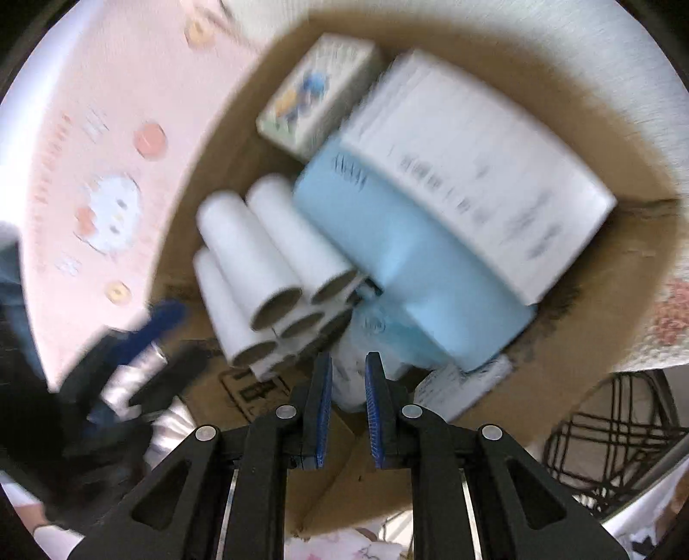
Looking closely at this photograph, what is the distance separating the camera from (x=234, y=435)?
0.066 m

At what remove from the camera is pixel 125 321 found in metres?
0.417

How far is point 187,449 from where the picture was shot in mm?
53

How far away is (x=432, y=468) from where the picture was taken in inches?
1.96

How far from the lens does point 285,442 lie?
65 millimetres

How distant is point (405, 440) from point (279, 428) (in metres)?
0.036

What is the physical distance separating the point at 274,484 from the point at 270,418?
25 mm

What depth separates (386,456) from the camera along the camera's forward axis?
6.2 centimetres

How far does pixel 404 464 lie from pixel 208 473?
0.177 feet

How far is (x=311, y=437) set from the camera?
2.66 inches

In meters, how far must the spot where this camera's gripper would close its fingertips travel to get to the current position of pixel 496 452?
0.087

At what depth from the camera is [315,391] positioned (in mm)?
87

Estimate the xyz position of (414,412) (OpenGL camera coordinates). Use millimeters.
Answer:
(22, -38, -75)

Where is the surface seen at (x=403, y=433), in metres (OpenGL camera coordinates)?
(0.018, -0.043, -0.069)

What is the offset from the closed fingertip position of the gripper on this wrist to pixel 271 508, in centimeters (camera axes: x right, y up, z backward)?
(-1.6, -0.9, 9.0)

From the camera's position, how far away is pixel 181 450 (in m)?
0.053

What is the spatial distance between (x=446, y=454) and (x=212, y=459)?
6.1 centimetres

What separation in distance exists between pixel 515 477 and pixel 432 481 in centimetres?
2.8

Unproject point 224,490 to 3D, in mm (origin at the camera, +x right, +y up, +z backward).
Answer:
(-34, -57, -54)
